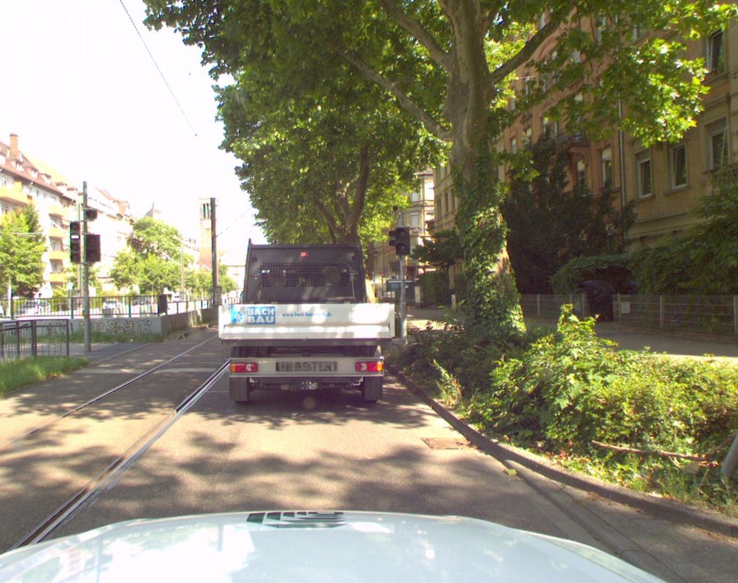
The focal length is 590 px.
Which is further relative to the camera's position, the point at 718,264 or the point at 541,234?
the point at 541,234

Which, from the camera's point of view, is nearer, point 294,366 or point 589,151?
point 294,366

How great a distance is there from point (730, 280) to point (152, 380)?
12.4m

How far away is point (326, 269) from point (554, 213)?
1798 centimetres

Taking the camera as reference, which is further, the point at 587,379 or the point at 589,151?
the point at 589,151

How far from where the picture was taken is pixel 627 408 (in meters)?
5.19

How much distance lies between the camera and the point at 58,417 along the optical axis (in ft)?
22.9

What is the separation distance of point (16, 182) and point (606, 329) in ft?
210

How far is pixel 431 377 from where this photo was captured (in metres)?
9.35

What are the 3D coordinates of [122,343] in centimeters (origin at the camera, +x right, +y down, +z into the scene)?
(-762, 159, 1731)

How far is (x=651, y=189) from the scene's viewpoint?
2806 cm

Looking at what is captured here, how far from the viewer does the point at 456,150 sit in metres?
10.5

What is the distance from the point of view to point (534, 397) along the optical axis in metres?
6.11

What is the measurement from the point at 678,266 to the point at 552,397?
12.7m

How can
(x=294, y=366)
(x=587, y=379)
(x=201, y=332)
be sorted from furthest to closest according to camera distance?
(x=201, y=332) > (x=294, y=366) > (x=587, y=379)

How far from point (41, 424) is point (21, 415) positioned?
60 cm

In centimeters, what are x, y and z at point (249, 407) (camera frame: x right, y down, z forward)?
(-156, 145, 736)

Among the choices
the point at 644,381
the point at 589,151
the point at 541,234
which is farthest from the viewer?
the point at 589,151

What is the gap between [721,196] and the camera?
48.1 ft

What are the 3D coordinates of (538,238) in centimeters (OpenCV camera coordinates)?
(643, -206, 2442)

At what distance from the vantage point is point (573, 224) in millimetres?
24349

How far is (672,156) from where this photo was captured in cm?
2587

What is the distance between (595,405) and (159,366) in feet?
30.5
